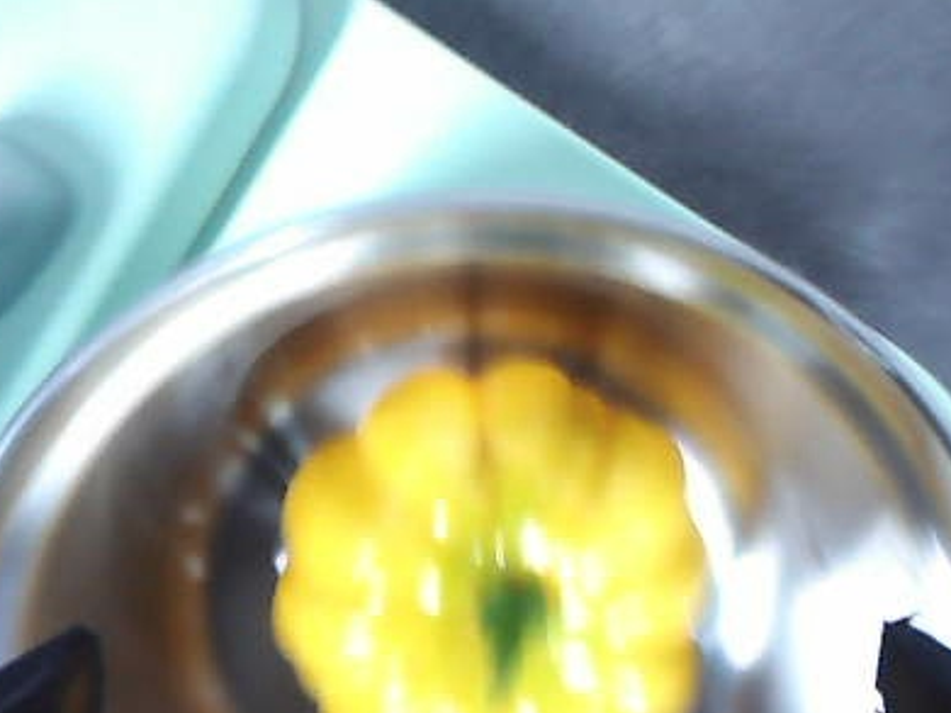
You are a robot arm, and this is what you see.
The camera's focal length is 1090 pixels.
From the camera's view, a person staring at the small steamer located at (x=54, y=521) hears 'look at the yellow pumpkin located at (x=490, y=590)'. Which way do they turn, left or right?

right

If the image were flipped only top to bottom, which side of the small steamer located at (x=54, y=521) would the yellow pumpkin located at (x=490, y=590) be on, right or left?

right

